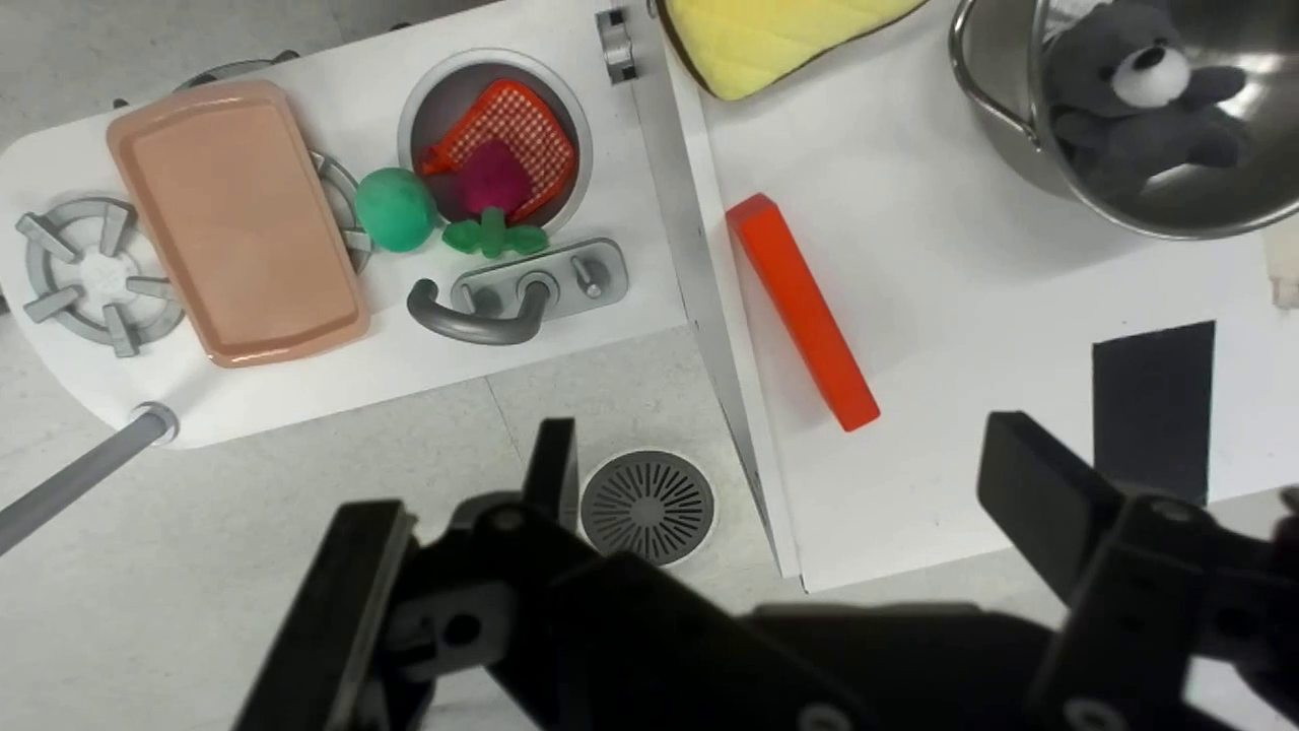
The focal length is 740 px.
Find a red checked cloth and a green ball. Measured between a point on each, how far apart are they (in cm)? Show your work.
Red checked cloth: at (511, 118), depth ≈ 64.8 cm
Green ball: at (394, 201), depth ≈ 58.4 cm
Gap across the image ≈ 11.8 cm
Depth gap = 64.8 − 58.4 = 6.4 cm
Distance = √(gap across the image² + depth gap²) = √(11.8² + 6.4²) = 13.4 cm
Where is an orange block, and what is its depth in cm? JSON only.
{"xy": [759, 231], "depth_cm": 25.4}
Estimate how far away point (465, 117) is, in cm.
65.1
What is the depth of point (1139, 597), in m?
0.091
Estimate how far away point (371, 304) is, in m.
0.657
